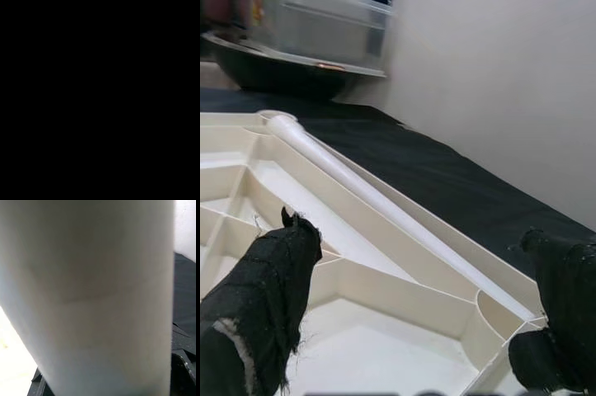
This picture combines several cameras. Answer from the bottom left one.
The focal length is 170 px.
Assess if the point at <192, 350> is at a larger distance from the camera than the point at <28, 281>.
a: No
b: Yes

b

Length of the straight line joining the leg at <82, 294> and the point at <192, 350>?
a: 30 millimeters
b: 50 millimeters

b

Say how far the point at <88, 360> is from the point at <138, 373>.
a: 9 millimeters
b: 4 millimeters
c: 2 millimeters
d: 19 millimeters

d

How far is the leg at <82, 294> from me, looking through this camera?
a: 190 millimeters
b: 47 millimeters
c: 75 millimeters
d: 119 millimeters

b

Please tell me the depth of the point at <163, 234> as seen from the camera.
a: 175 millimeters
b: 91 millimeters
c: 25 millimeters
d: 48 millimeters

d

